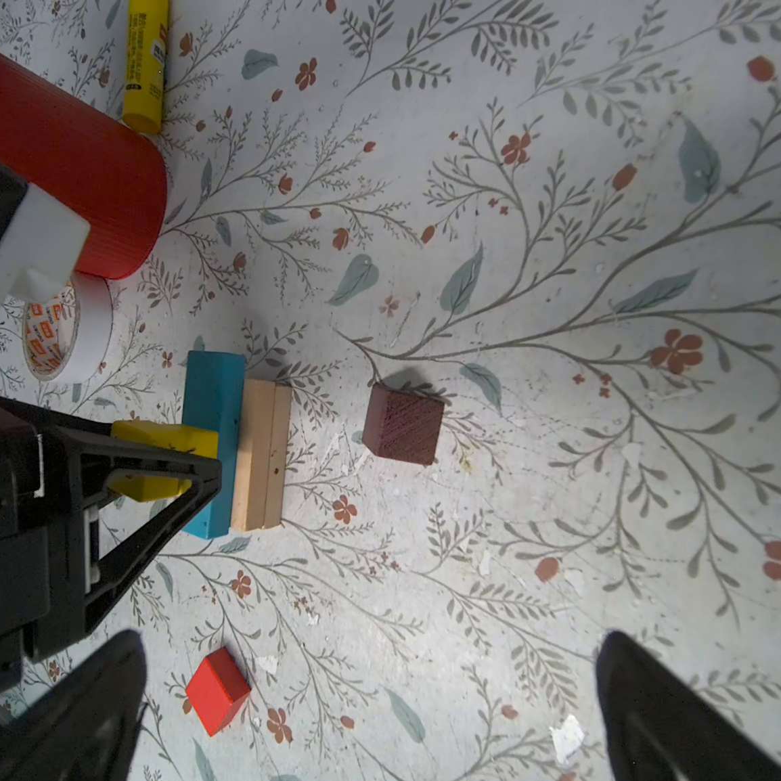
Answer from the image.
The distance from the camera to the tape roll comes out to 0.398 m.
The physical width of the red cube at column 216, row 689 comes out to 0.034 m.
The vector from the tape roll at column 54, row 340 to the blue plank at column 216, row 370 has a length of 0.260 m.
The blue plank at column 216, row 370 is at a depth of 0.232 m.
